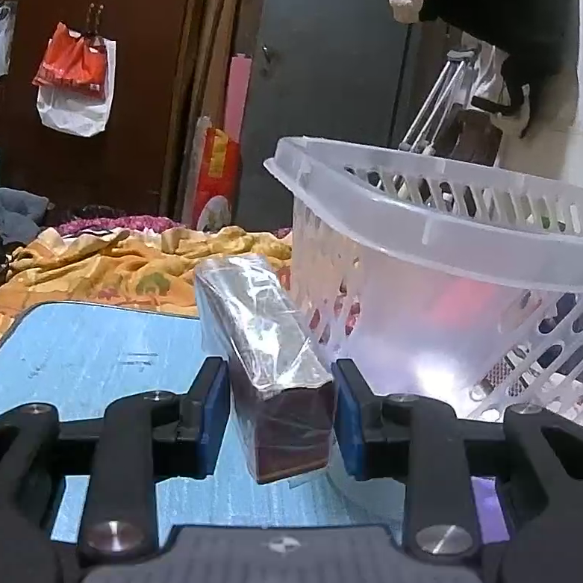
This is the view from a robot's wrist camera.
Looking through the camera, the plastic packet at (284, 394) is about 13 centimetres away.
